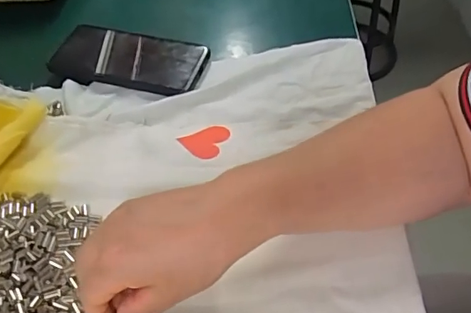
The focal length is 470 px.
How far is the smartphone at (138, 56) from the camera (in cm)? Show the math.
Edge pixels: (57, 49), (202, 74)
Physical size across the view ≈ 15.6 cm
Apparent size = sqrt((202 - 57)^2 + (74 - 49)^2) = 147 px
Distance from the camera = focal length * physical size / apparent size = 470 * 15.6 / 147 = 49.9 cm
